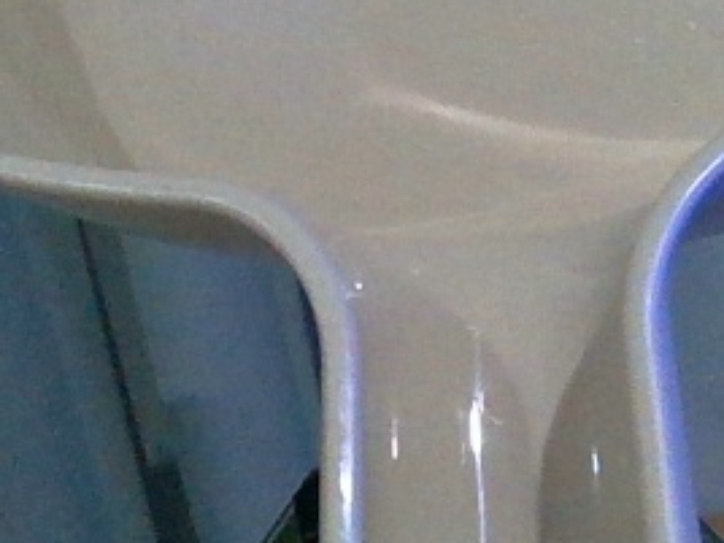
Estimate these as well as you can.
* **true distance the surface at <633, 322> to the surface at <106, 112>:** 12.9 cm
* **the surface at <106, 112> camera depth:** 18.7 cm
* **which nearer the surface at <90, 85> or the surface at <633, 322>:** The surface at <633, 322>
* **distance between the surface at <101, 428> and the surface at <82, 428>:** 1.2 cm
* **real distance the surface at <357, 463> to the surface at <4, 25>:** 14.0 cm
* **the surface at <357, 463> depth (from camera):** 8.0 cm
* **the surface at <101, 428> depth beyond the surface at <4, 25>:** 48.1 cm
